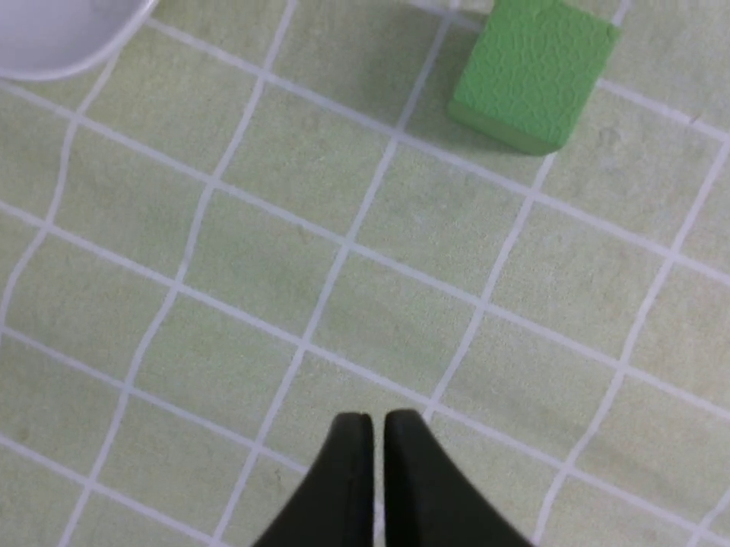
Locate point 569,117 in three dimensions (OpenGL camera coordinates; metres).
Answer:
(0.057, 0.043, -0.195)

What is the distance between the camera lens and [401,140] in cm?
23.3

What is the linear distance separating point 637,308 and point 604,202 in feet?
0.121

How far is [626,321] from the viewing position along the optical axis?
23.3cm

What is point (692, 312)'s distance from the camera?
0.231m

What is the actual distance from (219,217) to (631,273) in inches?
5.51

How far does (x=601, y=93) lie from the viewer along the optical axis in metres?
0.229

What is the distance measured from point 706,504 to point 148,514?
0.195m

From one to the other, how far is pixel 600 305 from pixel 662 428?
0.047m

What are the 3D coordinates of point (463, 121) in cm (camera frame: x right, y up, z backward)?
(3.1, 4.8, -22.0)

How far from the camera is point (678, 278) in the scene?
0.758ft

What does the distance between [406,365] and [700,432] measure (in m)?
0.100

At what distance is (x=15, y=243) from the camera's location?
0.797 feet

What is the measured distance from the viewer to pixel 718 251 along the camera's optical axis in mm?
230

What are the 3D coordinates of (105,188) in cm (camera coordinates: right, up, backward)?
(-9.1, 3.0, -23.9)

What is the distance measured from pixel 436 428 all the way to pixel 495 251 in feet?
0.212

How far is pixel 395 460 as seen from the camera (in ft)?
0.318

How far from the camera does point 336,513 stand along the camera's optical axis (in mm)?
82
